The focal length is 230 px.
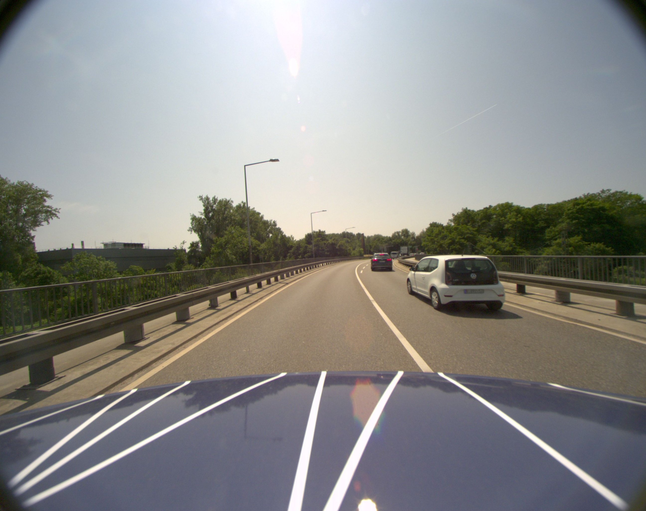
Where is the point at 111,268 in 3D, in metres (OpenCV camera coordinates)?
(-45.47, 2.27, 48.41)

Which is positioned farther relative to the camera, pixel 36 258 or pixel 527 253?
pixel 36 258

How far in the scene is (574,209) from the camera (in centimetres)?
6179

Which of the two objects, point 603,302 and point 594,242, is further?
point 594,242

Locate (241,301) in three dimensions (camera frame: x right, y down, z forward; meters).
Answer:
(-2.98, 1.57, 8.16)

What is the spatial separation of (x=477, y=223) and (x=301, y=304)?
86.9 m

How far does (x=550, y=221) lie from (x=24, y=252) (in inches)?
6051

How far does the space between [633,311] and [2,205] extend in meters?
100

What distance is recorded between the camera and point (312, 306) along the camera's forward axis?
7.60 metres

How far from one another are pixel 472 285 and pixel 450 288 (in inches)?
26.6

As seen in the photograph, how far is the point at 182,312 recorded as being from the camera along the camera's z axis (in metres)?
4.94

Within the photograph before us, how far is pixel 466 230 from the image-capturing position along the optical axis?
71.3 m

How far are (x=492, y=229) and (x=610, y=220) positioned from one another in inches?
1011

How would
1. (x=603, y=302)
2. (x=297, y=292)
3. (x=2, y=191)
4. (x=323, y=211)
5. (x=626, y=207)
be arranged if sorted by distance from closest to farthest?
(x=603, y=302) → (x=297, y=292) → (x=323, y=211) → (x=2, y=191) → (x=626, y=207)

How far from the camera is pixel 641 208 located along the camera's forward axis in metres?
66.2

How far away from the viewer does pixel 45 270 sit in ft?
160

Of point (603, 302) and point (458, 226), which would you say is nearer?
point (603, 302)

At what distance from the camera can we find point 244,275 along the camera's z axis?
15181mm

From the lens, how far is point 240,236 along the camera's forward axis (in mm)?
64455

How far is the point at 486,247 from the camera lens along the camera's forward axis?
63792 millimetres

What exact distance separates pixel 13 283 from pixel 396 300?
79732 mm

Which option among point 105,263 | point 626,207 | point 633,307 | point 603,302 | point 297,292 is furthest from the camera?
point 626,207

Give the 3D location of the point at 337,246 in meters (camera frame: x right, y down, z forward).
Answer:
(3.58, -3.14, 61.67)
